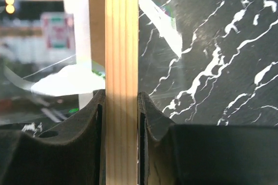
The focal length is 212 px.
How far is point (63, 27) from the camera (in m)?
0.224
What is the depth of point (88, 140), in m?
0.080
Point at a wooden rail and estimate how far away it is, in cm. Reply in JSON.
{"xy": [122, 39], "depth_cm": 12.9}
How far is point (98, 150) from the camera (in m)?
0.102
